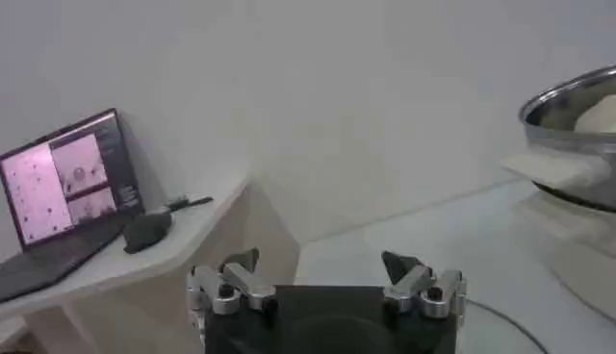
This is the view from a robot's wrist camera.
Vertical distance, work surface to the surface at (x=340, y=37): 0.399 metres
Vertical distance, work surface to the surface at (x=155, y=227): 0.224 metres
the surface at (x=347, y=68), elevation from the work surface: 0.338 metres
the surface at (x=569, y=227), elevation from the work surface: 0.130 metres
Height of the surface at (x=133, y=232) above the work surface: 0.232 metres
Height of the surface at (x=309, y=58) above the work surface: 0.384 metres
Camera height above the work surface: 0.341 metres
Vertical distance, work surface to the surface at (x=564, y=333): 0.000 metres
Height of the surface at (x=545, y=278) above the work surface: 0.000 metres
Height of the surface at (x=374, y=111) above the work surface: 0.237 metres
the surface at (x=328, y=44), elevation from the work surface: 0.395 metres
